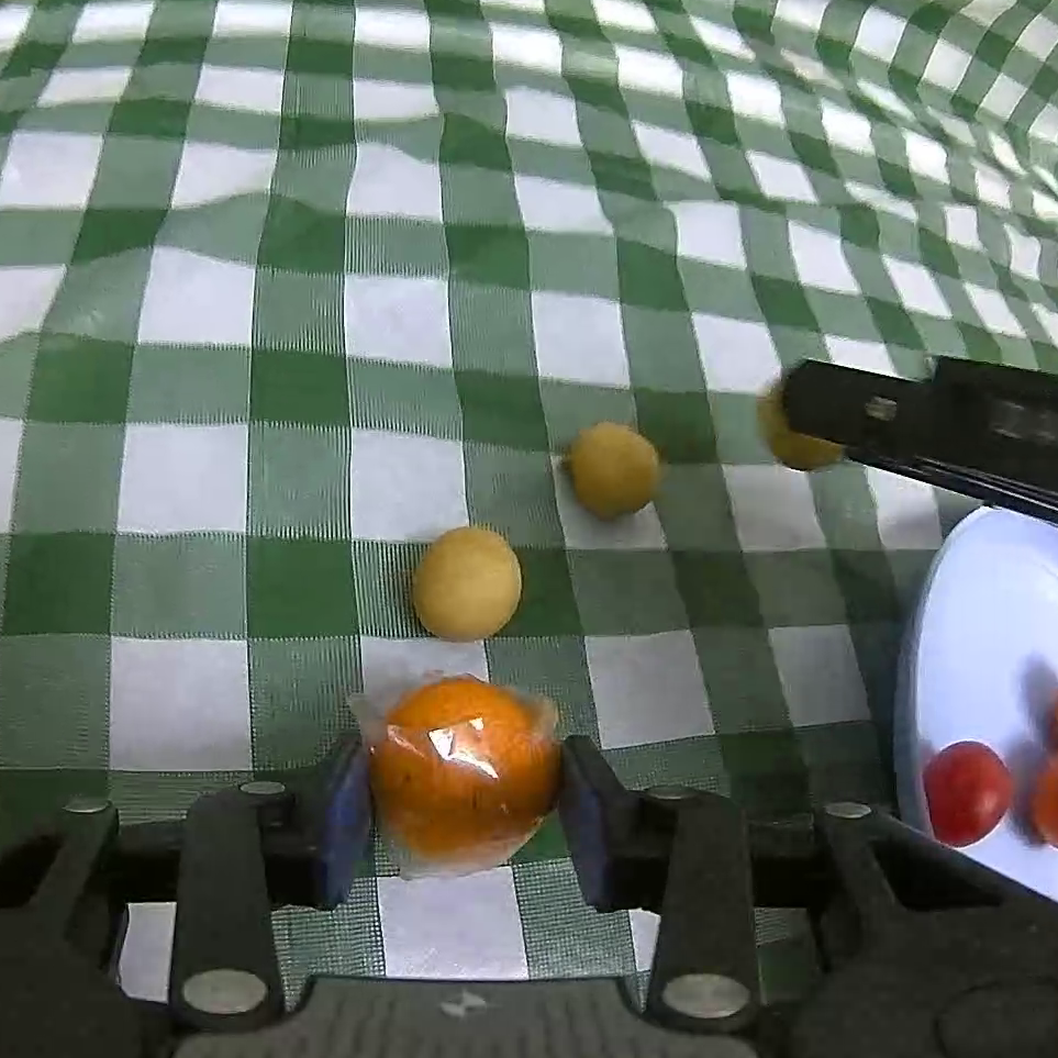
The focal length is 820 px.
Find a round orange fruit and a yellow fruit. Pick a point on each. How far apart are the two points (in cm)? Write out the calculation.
Round orange fruit: pixel (465, 763), depth ~ 13.0 cm
Yellow fruit: pixel (470, 579), depth ~ 19.4 cm
Gap in the image plane ~ 2.8 cm
Depth gap = 19.4 - 13.0 = 6.4 cm
Straight-line distance = sqrt(gap in the image plane**2 + depth gap**2) = sqrt(2.8**2 + 6.4**2) = 7.0 cm
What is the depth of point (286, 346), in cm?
22.5
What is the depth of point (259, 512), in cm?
20.3
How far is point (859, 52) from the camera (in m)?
0.406
